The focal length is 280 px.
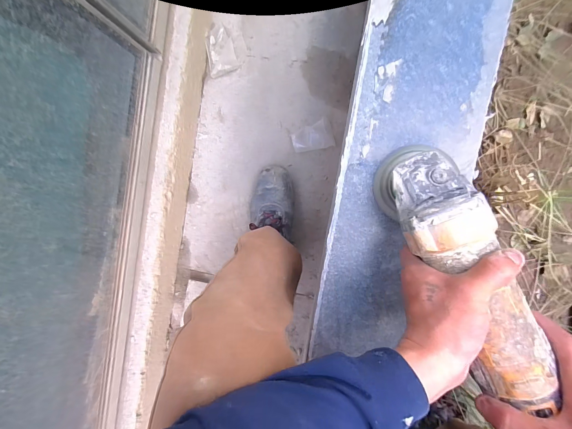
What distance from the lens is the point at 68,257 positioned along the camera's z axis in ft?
1.621

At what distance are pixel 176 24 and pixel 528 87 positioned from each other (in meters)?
0.696

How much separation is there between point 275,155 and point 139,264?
0.440 metres

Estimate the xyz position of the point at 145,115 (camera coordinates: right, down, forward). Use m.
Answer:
(-0.310, -0.218, 0.610)

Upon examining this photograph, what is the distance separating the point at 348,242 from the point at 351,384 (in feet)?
0.561

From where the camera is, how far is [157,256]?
0.692 meters

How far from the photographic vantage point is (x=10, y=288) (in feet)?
1.330

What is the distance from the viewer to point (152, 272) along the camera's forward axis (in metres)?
0.694

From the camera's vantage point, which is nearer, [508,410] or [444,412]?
[508,410]

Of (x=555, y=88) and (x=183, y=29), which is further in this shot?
(x=183, y=29)

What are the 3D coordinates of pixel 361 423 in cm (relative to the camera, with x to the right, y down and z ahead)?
(5.5, 15.2, 20.2)

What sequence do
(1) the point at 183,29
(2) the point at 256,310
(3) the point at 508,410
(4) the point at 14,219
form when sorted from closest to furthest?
(3) the point at 508,410
(2) the point at 256,310
(4) the point at 14,219
(1) the point at 183,29

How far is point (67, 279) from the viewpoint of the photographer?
0.499 m

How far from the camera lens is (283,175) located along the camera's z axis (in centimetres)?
67.2

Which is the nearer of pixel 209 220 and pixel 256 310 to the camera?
pixel 256 310

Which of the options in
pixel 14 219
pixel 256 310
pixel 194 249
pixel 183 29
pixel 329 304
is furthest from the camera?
pixel 194 249

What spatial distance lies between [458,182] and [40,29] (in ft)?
1.818

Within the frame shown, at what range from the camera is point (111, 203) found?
22.12 inches

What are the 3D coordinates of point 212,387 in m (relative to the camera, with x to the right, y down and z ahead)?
(-0.064, 0.150, 0.242)

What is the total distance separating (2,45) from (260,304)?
0.445 metres

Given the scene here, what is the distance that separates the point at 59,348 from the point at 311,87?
0.769m

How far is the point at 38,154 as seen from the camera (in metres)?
0.406

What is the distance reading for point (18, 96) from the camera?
367 mm
